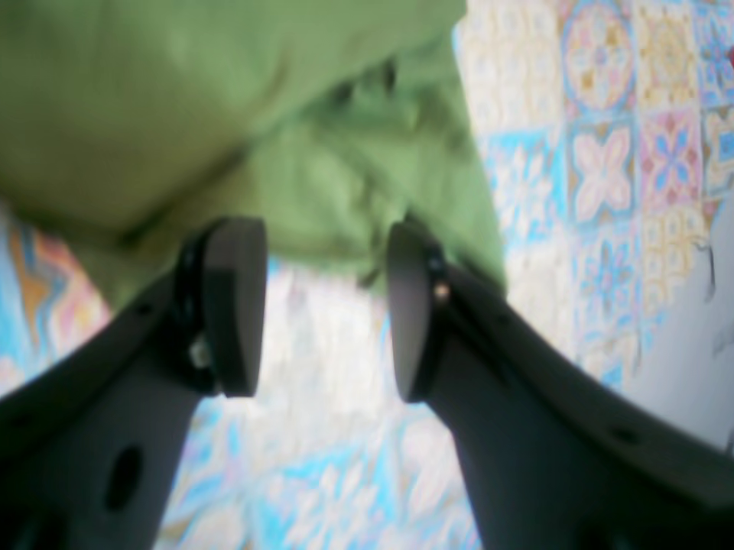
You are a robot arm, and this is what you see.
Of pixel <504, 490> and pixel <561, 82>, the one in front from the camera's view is pixel <504, 490>.
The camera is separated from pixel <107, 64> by 6.8 inches.
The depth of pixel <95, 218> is 7.0 inches.
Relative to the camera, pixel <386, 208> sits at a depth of 9.9 inches.
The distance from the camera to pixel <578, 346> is 13.8 inches.
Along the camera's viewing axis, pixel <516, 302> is 12.4 inches out.
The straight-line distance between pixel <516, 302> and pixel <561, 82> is 6.5 inches.
